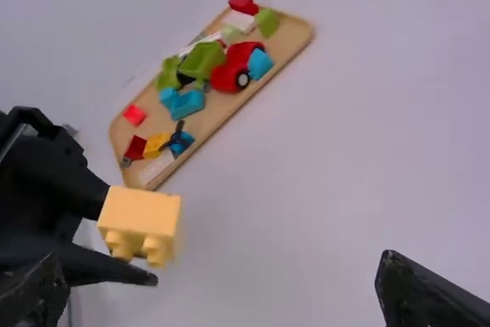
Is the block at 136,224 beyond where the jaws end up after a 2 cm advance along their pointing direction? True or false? True
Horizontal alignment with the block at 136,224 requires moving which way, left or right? left
